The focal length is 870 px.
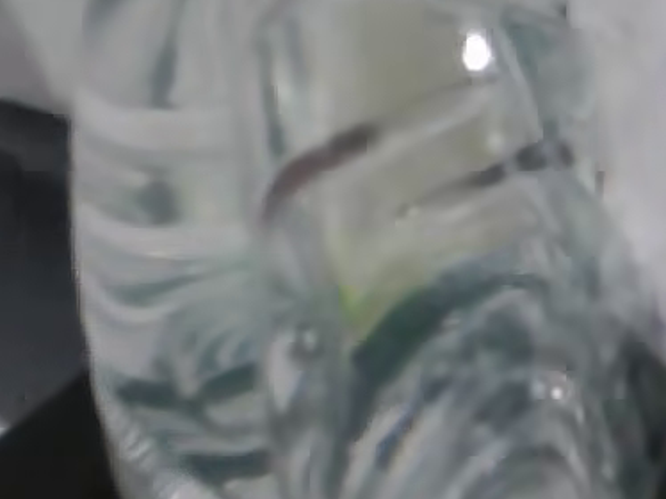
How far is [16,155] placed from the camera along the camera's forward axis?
0.802 feet

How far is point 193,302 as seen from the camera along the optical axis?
0.114m

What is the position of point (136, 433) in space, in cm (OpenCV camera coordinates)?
(-1.9, 1.8, 9.2)

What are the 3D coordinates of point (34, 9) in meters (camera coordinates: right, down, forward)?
(-0.087, -0.070, 0.262)

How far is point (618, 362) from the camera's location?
0.111 metres

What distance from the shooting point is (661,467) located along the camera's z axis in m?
0.099

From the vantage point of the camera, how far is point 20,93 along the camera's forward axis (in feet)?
0.861

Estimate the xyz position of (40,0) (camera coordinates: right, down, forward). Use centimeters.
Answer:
(-8.6, -7.3, 26.4)

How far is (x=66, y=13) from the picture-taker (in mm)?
271

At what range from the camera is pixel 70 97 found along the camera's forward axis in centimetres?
27.2

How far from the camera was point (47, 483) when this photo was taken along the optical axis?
79 millimetres

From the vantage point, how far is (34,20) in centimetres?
26.3
